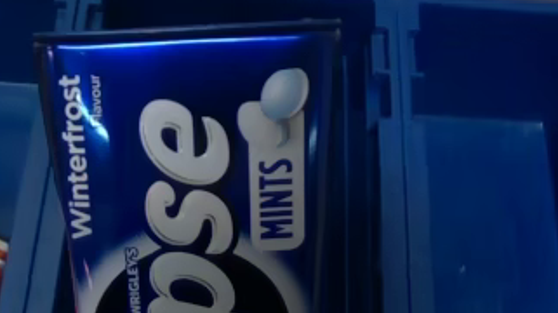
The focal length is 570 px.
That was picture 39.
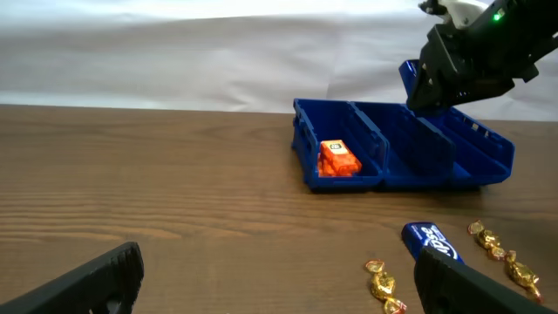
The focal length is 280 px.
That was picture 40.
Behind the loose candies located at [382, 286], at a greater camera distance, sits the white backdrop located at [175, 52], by 26.0 cm.
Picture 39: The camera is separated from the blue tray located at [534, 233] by 24.9 cm.
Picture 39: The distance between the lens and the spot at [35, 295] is 14.2 cm.
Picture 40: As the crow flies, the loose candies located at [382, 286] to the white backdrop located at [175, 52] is 50.7 cm.
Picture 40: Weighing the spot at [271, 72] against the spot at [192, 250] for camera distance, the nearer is the spot at [192, 250].
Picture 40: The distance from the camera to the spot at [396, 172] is 45.2 cm.
